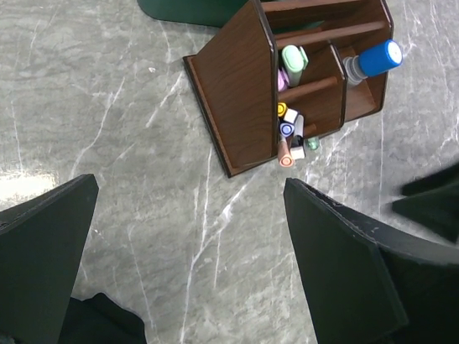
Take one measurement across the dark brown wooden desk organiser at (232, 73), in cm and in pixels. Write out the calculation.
Real size ≈ 22.5 cm
Opposite edges: (201, 105), (392, 22)
Size in the image = sqrt((392 - 201)^2 + (105 - 22)^2) = 208 px
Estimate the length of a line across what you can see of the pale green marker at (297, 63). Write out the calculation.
Real size ≈ 2.1 cm
Opposite edges: (285, 67), (308, 61)
Size in the image = sqrt((308 - 285)^2 + (67 - 61)^2) = 24 px
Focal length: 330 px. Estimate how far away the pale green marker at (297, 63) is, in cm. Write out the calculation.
Distance = focal length * real size / size in the image = 330 * 2.1 / 24 = 28.9 cm
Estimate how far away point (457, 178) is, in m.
0.316
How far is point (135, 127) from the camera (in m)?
0.344
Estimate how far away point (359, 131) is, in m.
0.500
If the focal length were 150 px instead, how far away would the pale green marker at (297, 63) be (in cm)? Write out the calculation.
Distance = focal length * real size / size in the image = 150 * 2.1 / 24 = 13.1 cm
